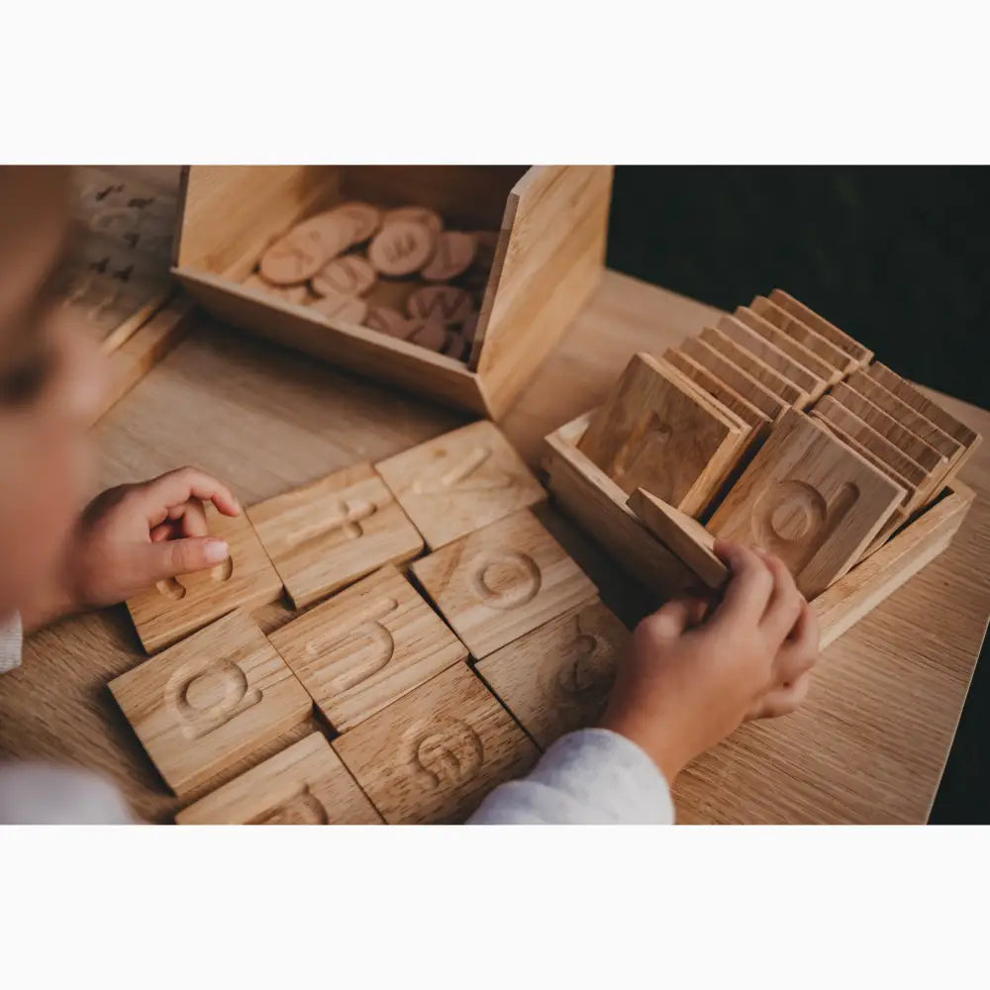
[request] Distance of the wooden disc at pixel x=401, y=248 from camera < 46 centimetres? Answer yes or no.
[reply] No
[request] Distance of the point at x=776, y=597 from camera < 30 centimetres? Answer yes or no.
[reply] No
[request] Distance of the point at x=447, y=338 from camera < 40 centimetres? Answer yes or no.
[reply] No
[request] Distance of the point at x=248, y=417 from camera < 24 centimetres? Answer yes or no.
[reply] No
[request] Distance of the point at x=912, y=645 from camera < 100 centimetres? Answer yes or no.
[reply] Yes
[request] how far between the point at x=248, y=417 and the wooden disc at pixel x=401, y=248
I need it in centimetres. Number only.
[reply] 12.3
